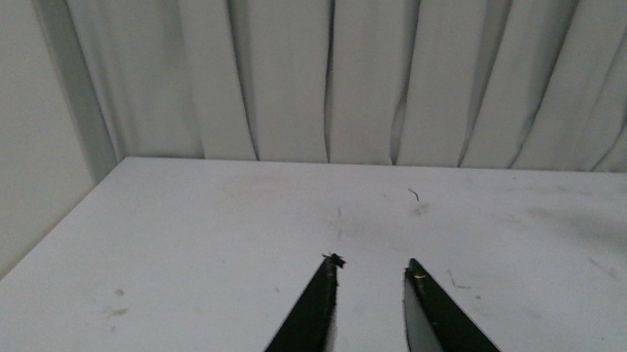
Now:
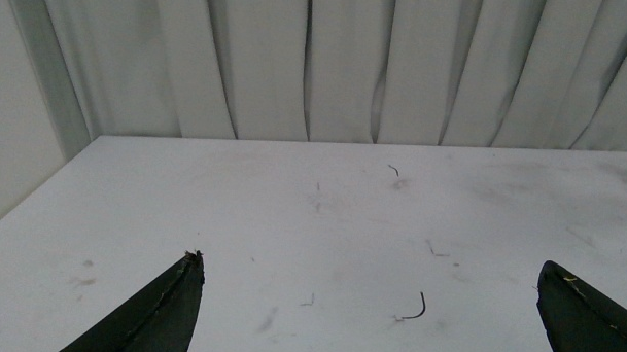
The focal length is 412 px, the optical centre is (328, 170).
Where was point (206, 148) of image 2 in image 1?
[228, 170]
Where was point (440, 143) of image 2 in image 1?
[459, 165]
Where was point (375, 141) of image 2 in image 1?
[394, 163]
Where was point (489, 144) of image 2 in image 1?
[509, 166]
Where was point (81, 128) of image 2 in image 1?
[108, 149]
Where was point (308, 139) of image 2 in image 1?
[328, 161]
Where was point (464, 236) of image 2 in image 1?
[485, 266]
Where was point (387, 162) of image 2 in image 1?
[407, 185]
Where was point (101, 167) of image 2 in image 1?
[128, 189]
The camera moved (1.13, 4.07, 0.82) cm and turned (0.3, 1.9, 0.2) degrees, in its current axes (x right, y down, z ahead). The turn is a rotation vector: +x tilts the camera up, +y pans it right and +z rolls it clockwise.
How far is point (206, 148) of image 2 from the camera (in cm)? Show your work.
In image 1: (228, 170)
Lens distortion: small
With the camera's turn undone = (228, 170) rotated by (-0.3, -1.9, -0.2) degrees = (213, 173)
Disparity in y = 173 - 148 = 25 px
Pixels from centre = 173 - 170 = 3 px
Depth = (focal length · move down - pixels from centre · move ahead) / disparity = (412 · 4.07 - 3 · 0.82) / 25 = (1676.84 - 2.46) / 25 = 1674.38 / 25 = 67.0 cm
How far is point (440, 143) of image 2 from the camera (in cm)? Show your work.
In image 1: (459, 165)
Lens distortion: small
With the camera's turn undone = (459, 165) rotated by (-0.3, -1.9, -0.2) degrees = (444, 167)
Disparity in y = 167 - 143 = 24 px
Pixels from centre = 167 - 170 = -3 px
Depth = (focal length · move down - pixels from centre · move ahead) / disparity = (412 · 4.07 - (-3) · 0.82) / 24 = (1676.84 - (-2.46)) / 24 = 1679.3 / 24 = 70.0 cm
